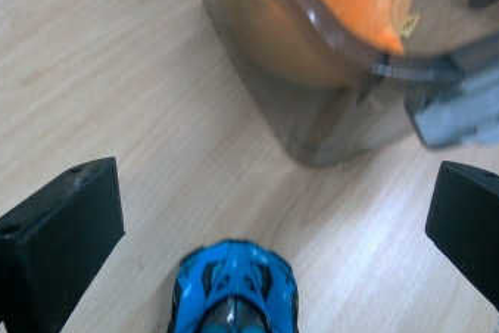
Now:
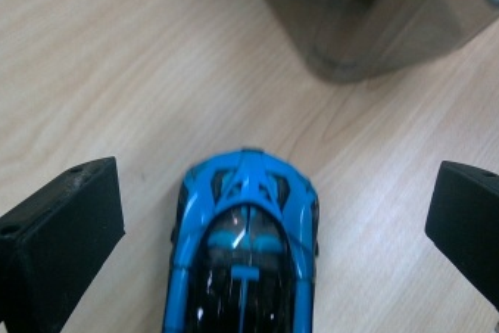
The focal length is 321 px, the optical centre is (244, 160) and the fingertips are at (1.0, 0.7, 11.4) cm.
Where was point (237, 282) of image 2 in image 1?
out of view
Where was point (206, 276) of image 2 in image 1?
out of view
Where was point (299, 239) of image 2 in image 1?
[281, 329]
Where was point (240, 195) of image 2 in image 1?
[228, 287]
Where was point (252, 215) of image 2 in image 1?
[239, 308]
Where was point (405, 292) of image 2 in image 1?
out of view
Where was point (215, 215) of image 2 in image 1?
[206, 309]
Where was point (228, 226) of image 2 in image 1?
[218, 319]
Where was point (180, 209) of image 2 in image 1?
[175, 303]
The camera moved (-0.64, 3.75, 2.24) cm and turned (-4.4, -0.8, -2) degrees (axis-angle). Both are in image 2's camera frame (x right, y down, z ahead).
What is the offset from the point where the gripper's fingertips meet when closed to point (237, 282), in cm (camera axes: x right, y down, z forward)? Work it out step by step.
Same point in image 1: out of view, so can't triangulate
Depth by eye ≈ 13.0 cm
Right of the camera = (x - centre x) * depth / focal length = (237 - 244) * 13.0 / 321 = -0.3 cm
Down from the camera = (y - centre y) * depth / focal length = (282 - 160) * 13.0 / 321 = 4.9 cm
Offset = (right, down, depth) - fingertips = (-0.3, 4.9, 13.0) - (1.0, 0.7, 11.4) = (-1.3, 4.2, 1.6) cm
Between the fingers? no
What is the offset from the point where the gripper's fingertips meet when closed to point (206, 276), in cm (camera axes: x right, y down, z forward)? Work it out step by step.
Same point in image 1: out of view, so can't triangulate
Depth by eye ≈ 13.3 cm
Right of the camera = (x - centre x) * depth / focal length = (206 - 244) * 13.3 / 321 = -1.6 cm
Down from the camera = (y - centre y) * depth / focal length = (276 - 160) * 13.3 / 321 = 4.8 cm
Offset = (right, down, depth) - fingertips = (-1.6, 4.8, 13.3) - (1.0, 0.7, 11.4) = (-2.6, 4.1, 1.9) cm
Between the fingers? no
